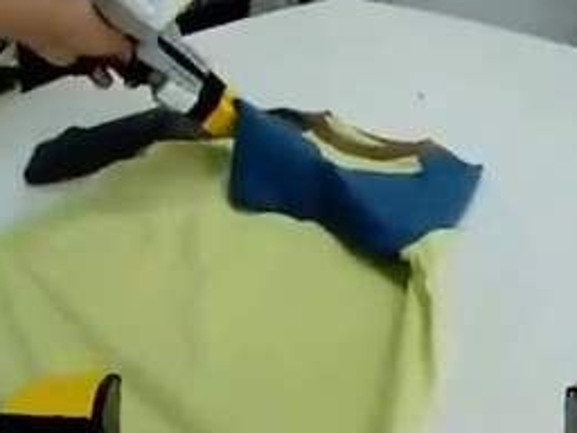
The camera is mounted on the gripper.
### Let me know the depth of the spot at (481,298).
Roughly 30.3 centimetres.

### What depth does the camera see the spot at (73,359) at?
25.6 centimetres or so.

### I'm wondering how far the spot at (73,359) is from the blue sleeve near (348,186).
Estimated: 22.9 centimetres.

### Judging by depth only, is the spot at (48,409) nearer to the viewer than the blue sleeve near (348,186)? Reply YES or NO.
YES.

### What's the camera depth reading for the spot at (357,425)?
About 22.8 centimetres.

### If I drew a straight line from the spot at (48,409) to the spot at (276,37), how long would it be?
Around 82.8 centimetres.

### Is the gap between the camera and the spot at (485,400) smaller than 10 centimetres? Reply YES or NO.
NO.

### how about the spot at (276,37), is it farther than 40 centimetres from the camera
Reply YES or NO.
YES.

